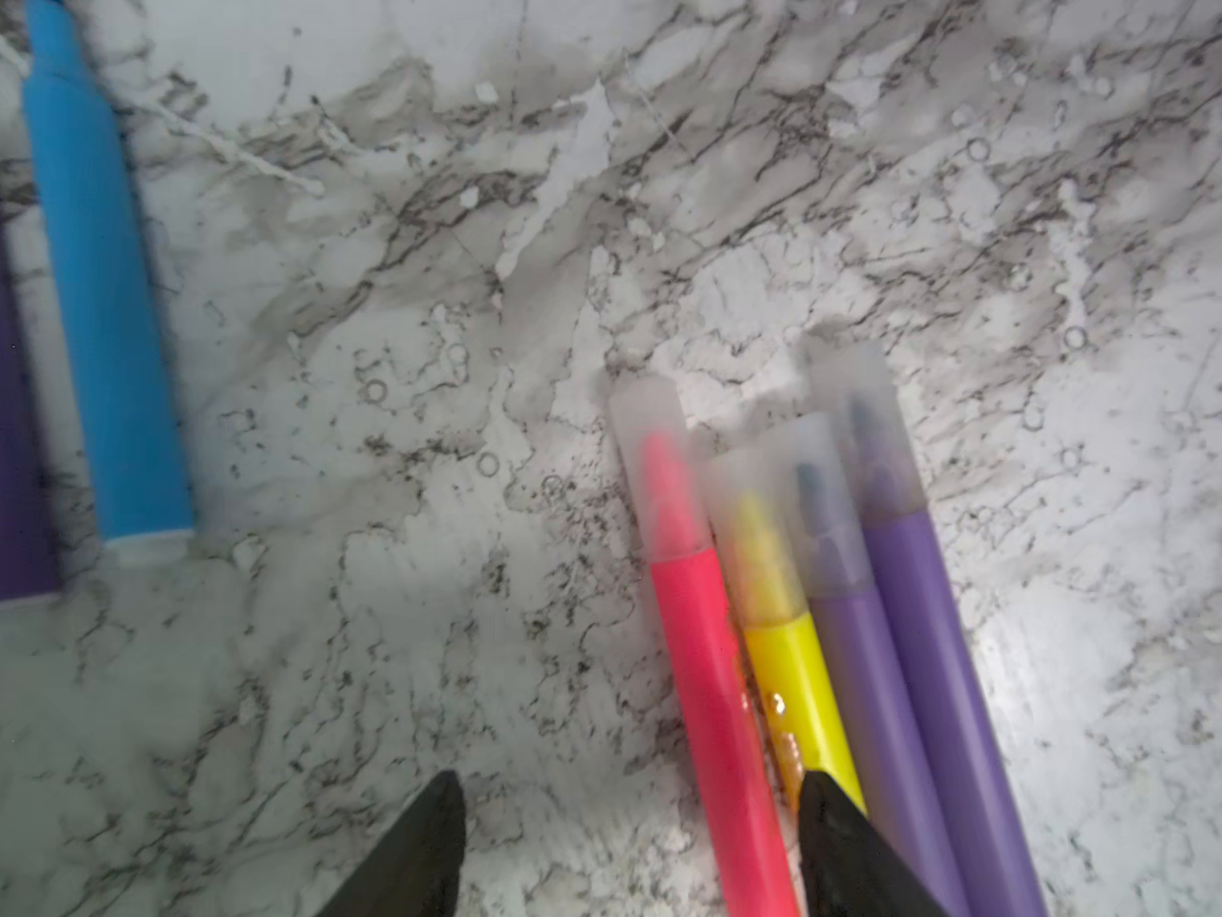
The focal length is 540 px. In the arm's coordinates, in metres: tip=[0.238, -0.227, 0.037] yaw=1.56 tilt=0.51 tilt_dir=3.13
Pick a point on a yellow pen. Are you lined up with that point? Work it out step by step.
Yellow pen: at (809, 740)
Where the gripper would land: (626, 731)
Offset right in the image ≈ 0.038 m
Offset up in the image ≈ 0.002 m
Image right, in the arm's axes = (cos(yaw), sin(yaw)) = (cos(1.56), sin(1.56)) = (0.011, 1.000)
Image up, in the arm's axes = (-sin(yaw), cos(yaw)) = (-1.000, 0.011)
Move = offset right · image right + offset up · image up = 0.038 · (0.011, 1.000) + 0.002 · (-1.000, 0.011) = (-0.002, 0.038) m
Goal = tip + move = (0.238, -0.227) + (-0.002, 0.038) = (0.236, -0.189) m
Distance to move = √((-0.002)² + 0.038²) = 0.038 m
Lined up (within 0.02 m)? 0.038 ≥ 0.02, so no
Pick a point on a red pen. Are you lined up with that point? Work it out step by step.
Red pen: at (643, 406)
Where the gripper would land: (626, 731)
Offset right in the image ≈ 0.003 m
Offset up in the image ≈ 0.069 m
Image right, in the arm's axes = (cos(yaw), sin(yaw)) = (cos(1.56), sin(1.56)) = (0.011, 1.000)
Image up, in the arm's axes = (-sin(yaw), cos(yaw)) = (-1.000, 0.011)
Move = offset right · image right + offset up · image up = 0.003 · (0.011, 1.000) + 0.069 · (-1.000, 0.011) = (-0.069, 0.004) m
Goal = tip + move = (0.238, -0.227) + (-0.069, 0.004) = (0.169, -0.223) m
Distance to move = √((-0.069)² + 0.004²) = 0.069 m
Lined up (within 0.02 m)? 0.069 ≥ 0.02, so no
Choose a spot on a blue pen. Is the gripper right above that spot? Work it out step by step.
Blue pen: at (135, 453)
Where the gripper would land: (626, 731)
Offset right in the image ≈ -0.104 m
Offset up in the image ≈ 0.059 m
Image right, in the arm's axes = (cos(yaw), sin(yaw)) = (cos(1.56), sin(1.56)) = (0.011, 1.000)
Image up, in the arm's axes = (-sin(yaw), cos(yaw)) = (-1.000, 0.011)
Move = offset right · image right + offset up · image up = -0.104 · (0.011, 1.000) + 0.059 · (-1.000, 0.011) = (-0.060, -0.103) m
Goal = tip + move = (0.238, -0.227) + (-0.060, -0.103) = (0.178, -0.330) m
Distance to move = √((-0.060)² + (-0.103)²) = 0.119 m
Lined up (within 0.02 m)? 0.119 ≥ 0.02, so no
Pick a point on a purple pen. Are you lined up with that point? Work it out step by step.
Purple pen: at (852, 379)
Where the gripper would land: (626, 731)
Offset right in the image ≈ 0.050 m
Offset up in the image ≈ 0.075 m
Image right, in the arm's axes = (cos(yaw), sin(yaw)) = (cos(1.56), sin(1.56)) = (0.011, 1.000)
Image up, in the arm's axes = (-sin(yaw), cos(yaw)) = (-1.000, 0.011)
Move = offset right · image right + offset up · image up = 0.050 · (0.011, 1.000) + 0.075 · (-1.000, 0.011) = (-0.074, 0.051) m
Goal = tip + move = (0.238, -0.227) + (-0.074, 0.051) = (0.164, -0.176) m
Distance to move = √((-0.074)² + 0.051²) = 0.090 m
Lined up (within 0.02 m)? 0.090 ≥ 0.02, so no
